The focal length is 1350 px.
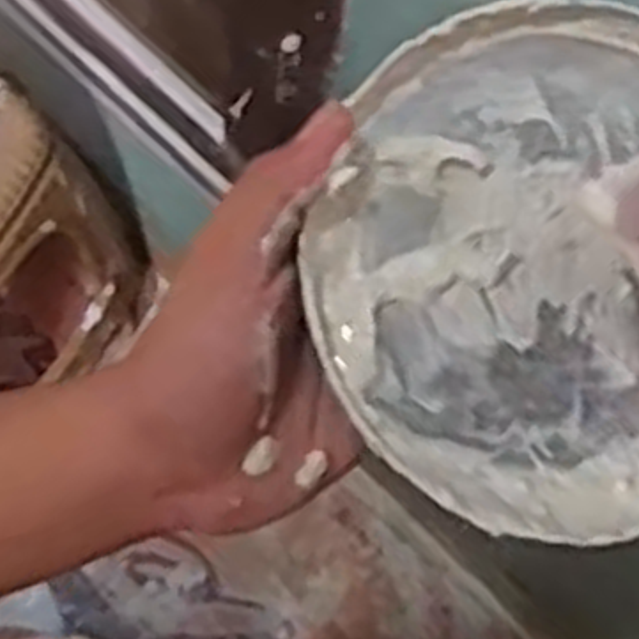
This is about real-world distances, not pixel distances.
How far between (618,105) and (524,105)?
2.9 centimetres

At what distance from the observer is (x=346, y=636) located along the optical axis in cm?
146.9

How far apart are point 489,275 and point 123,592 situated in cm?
112.7

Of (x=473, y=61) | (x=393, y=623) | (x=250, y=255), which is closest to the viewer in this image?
(x=250, y=255)

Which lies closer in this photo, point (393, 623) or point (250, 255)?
point (250, 255)

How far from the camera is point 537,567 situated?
1.509 meters

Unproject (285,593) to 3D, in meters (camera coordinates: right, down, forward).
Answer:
(-0.037, 0.296, 1.483)

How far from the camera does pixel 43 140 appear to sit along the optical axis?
116.1 centimetres

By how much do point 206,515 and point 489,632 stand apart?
1.146 m

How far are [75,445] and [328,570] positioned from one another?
113.9 centimetres

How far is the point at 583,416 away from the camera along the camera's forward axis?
0.400m

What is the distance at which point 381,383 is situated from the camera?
0.388 m

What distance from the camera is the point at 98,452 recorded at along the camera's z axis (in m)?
0.383

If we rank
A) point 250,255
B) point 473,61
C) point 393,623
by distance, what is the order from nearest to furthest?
point 250,255 → point 473,61 → point 393,623

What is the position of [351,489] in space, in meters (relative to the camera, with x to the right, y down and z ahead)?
(0.035, 0.190, 1.534)

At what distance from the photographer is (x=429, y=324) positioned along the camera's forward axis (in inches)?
15.44

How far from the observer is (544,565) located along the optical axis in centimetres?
150.8

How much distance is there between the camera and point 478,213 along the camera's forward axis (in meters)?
0.396

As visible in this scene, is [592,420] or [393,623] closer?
[592,420]

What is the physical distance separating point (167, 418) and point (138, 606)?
1121 millimetres

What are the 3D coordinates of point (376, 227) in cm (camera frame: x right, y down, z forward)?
(1.6, -2.7, 39.3)

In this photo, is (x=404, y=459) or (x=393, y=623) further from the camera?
(x=393, y=623)

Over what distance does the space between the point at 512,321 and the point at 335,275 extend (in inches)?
2.12
